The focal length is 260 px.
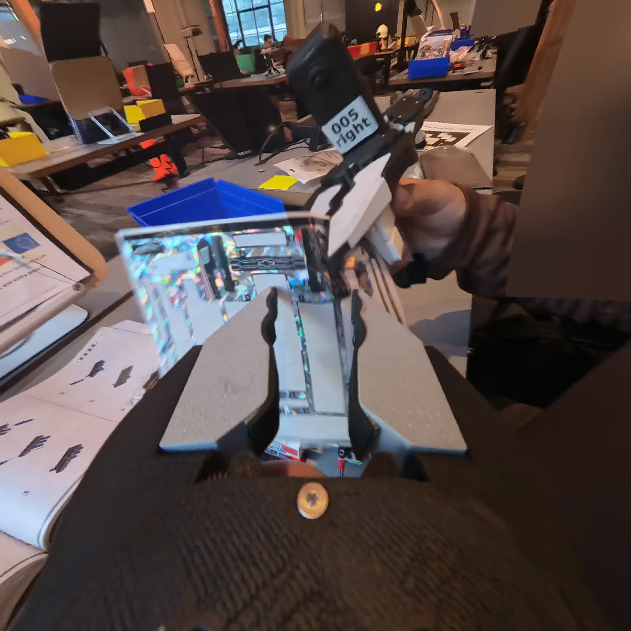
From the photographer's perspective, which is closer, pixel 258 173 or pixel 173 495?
pixel 173 495

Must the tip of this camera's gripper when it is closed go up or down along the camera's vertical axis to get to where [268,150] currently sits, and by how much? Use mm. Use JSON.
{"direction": "up", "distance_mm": 515}

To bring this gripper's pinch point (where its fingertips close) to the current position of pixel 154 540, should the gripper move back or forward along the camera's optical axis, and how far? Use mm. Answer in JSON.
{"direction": "back", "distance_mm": 107}

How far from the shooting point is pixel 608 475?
0.18m

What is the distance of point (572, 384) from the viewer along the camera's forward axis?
637 mm

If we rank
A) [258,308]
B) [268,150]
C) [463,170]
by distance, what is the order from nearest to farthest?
[258,308] < [463,170] < [268,150]

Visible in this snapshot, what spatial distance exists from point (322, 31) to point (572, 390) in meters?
0.36

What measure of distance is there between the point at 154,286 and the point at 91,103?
202.1cm

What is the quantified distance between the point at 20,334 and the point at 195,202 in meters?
0.43

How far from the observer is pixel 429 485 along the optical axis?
53 mm

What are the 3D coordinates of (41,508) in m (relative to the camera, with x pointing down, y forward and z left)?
(0.172, 0.236, 0.244)

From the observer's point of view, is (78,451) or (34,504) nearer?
(34,504)

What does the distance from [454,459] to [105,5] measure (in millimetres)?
8017

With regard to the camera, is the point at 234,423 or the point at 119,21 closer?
the point at 234,423

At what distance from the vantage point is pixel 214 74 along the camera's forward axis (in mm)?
3154

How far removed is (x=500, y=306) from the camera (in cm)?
107.2

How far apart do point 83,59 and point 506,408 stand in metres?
2.20

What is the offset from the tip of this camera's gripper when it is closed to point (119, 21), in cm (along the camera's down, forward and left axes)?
(-515.5, 450.3, 345.3)

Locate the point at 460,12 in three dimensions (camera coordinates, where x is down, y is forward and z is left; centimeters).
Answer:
(-509.1, 445.6, -243.6)

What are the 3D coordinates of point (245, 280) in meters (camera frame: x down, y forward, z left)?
(-0.020, 0.148, 0.039)

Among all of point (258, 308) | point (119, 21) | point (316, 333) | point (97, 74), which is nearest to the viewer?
point (258, 308)

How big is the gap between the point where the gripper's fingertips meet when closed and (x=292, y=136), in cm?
100.1

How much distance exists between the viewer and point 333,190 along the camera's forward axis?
0.20 metres

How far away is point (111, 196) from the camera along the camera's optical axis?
119.25 inches

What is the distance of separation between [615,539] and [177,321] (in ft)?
1.00

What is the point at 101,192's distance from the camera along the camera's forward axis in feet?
10.37

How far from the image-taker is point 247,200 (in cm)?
58.5
